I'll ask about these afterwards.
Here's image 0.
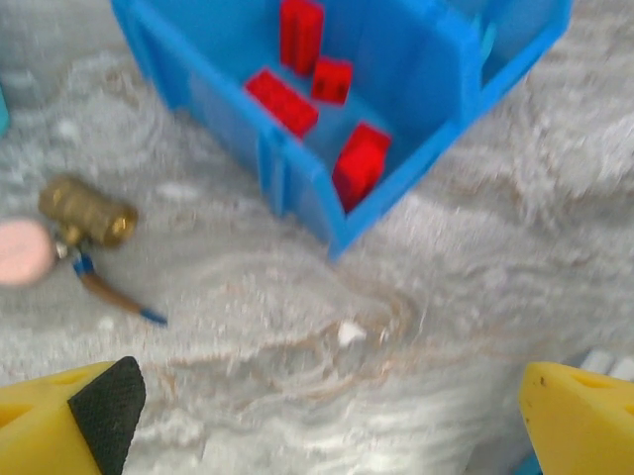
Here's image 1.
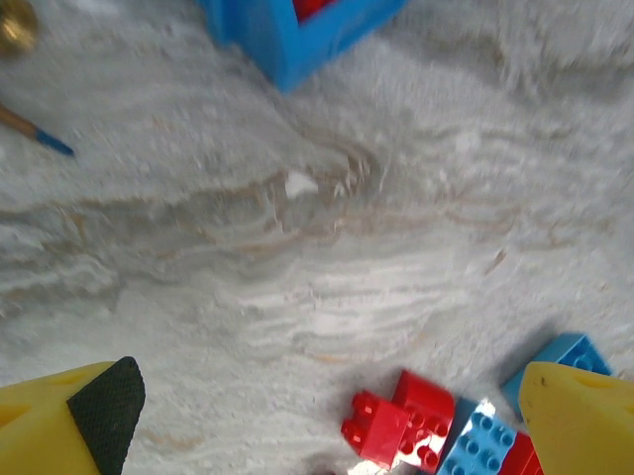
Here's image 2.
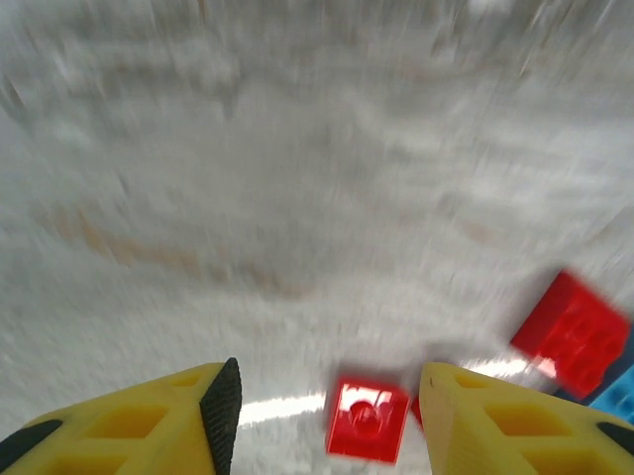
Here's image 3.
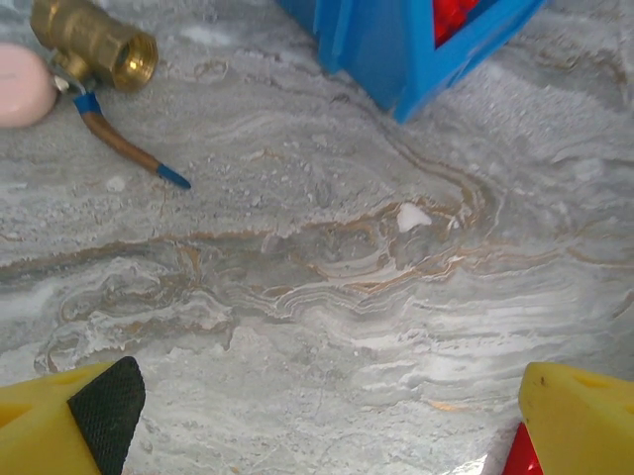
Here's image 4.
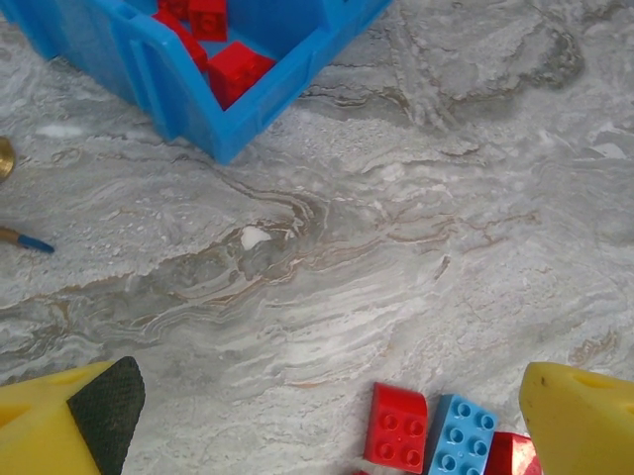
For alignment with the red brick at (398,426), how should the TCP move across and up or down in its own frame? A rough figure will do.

Approximately 4 centimetres right and 13 centimetres down.

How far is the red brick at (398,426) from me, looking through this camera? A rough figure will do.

Somewhere near 23 centimetres.

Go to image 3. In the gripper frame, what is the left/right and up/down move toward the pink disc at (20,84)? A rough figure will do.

Go 17 centimetres left and 6 centimetres up.

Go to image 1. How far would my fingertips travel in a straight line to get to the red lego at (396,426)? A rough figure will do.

roughly 14 centimetres

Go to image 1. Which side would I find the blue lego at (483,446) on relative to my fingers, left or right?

My answer: right.

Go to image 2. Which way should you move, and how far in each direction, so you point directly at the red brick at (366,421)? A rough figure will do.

The move is 2 centimetres right and 8 centimetres down.

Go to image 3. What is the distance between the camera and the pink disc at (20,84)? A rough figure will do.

Its depth is about 22 centimetres.

